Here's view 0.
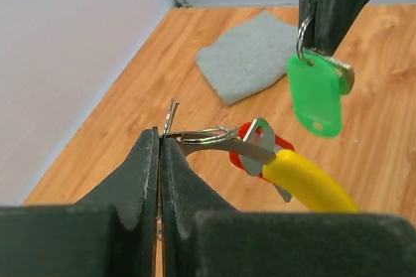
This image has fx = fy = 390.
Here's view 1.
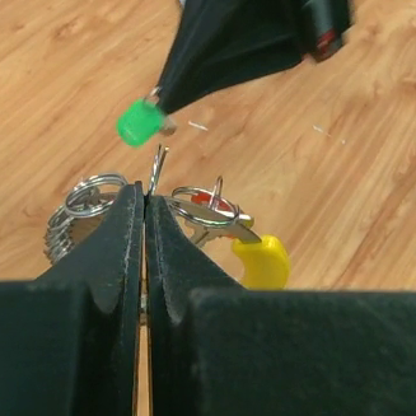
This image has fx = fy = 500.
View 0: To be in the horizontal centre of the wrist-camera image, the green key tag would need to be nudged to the left.
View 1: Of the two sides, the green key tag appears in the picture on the left.
